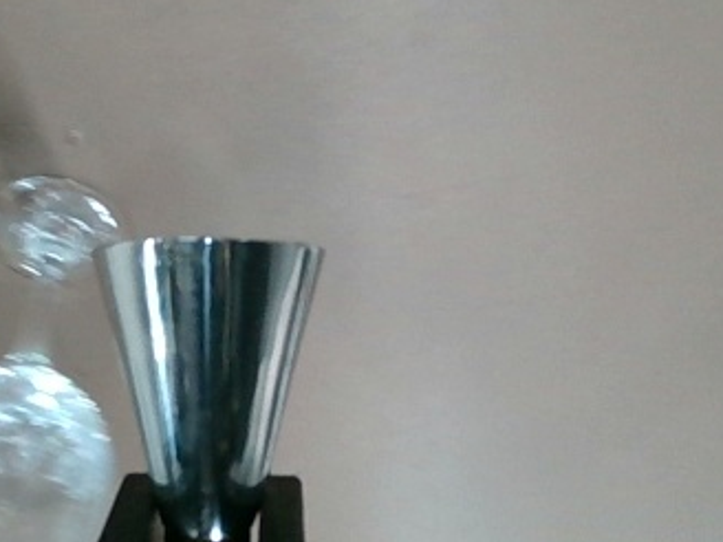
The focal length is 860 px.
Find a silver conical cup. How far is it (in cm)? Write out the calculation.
Position in the image: (203, 309)
Edges: (208, 239), (208, 540)
Apparent size = 540 − 239 = 301 px
True size ≈ 5.0 cm
Depth = focal length × true size / apparent size = 860 × 5.0 / 301 = 14.3 cm
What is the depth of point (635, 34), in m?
0.365
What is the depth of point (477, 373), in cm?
51.8
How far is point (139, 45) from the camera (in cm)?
36.0
